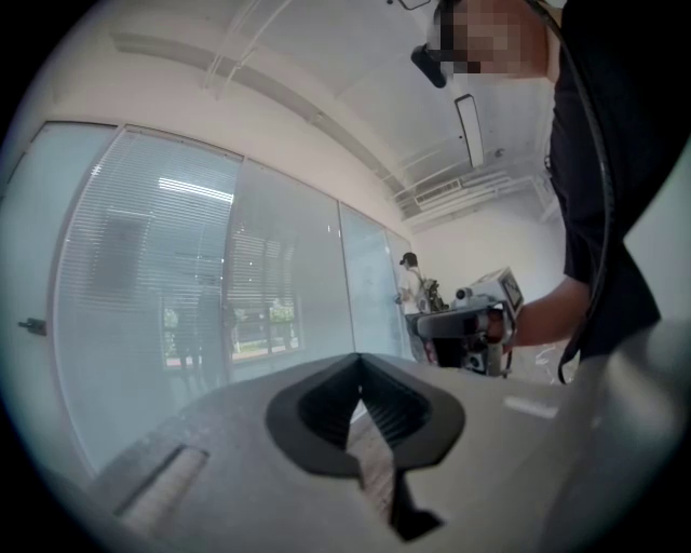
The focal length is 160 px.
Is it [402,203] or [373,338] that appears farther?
[402,203]

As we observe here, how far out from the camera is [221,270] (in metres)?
0.785

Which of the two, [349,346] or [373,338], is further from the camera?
[373,338]

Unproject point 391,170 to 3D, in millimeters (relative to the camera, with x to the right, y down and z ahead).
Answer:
(730, -1832, 2560)

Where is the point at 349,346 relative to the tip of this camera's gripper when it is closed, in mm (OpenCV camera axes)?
(-14, 562, 1200)

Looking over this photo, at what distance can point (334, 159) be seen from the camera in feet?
6.694

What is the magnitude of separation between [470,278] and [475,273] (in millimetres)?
129

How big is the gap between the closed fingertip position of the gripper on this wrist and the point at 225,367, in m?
0.958

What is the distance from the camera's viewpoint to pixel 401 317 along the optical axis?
2.082 metres

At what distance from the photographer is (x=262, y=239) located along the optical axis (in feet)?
3.364

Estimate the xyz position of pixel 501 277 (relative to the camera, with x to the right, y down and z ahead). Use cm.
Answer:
(22.2, 0.5, 18.9)

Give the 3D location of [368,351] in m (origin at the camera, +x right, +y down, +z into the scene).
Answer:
(0.176, 0.740, 1.450)

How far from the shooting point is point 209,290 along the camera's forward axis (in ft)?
2.346

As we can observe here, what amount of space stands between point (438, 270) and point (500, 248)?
1.254m

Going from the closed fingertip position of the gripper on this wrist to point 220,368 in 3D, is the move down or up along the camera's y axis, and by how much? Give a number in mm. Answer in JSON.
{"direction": "down", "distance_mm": 437}

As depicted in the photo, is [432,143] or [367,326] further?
[432,143]

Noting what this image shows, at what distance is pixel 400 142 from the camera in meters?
2.028

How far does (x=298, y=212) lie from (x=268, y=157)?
0.624 meters

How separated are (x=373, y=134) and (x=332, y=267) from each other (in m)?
2.040

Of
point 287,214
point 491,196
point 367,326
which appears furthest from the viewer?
point 491,196

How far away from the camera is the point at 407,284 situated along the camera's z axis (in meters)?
1.737

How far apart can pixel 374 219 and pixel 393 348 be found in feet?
5.804

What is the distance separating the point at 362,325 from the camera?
149.6 cm

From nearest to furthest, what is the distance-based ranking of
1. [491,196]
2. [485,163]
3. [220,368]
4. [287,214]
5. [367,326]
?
[220,368] → [287,214] → [367,326] → [485,163] → [491,196]

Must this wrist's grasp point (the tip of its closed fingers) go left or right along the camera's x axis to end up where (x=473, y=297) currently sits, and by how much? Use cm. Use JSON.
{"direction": "right", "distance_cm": 19.5}

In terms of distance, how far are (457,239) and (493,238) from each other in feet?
2.352

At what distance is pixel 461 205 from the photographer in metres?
2.548
